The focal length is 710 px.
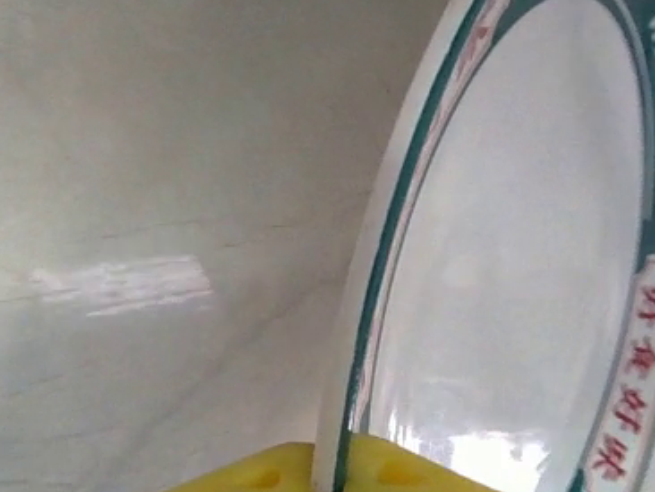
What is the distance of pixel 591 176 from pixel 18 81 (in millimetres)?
136

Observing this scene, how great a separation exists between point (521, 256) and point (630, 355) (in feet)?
0.171

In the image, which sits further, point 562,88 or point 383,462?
point 562,88

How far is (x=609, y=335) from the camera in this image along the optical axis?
7.92 inches

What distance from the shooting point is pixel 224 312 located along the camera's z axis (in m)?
0.171

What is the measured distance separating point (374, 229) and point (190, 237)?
0.089 m

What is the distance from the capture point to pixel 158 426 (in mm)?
177

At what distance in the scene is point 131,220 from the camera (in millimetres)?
156

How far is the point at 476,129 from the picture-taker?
150 mm

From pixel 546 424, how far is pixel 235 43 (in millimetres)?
134

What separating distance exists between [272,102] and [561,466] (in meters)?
0.131

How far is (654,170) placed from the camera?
187 mm

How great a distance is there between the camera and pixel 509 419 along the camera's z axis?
0.193 m

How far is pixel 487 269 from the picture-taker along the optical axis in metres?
0.174

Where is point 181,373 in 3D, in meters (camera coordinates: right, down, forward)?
(-0.036, 0.031, 0.173)

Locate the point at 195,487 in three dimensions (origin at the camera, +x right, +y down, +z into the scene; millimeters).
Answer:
(-14, 26, 77)

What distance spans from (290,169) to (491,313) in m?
0.063

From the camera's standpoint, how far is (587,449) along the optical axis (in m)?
0.202

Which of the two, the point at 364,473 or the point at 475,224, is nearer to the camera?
the point at 364,473

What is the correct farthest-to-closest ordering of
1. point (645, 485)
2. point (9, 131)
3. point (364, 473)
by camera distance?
point (645, 485), point (9, 131), point (364, 473)

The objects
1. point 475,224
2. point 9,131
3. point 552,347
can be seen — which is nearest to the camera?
point 9,131

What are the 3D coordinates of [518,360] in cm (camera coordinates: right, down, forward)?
(5.1, 3.1, 19.0)

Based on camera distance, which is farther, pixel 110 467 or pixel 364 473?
pixel 110 467
